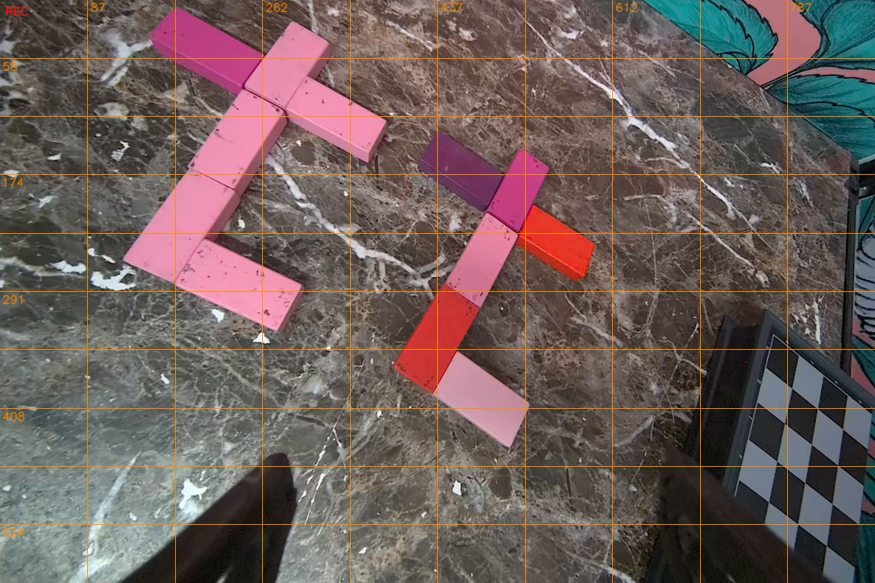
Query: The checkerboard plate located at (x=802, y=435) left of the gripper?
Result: No
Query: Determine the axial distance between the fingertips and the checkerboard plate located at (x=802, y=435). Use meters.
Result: 0.141 m
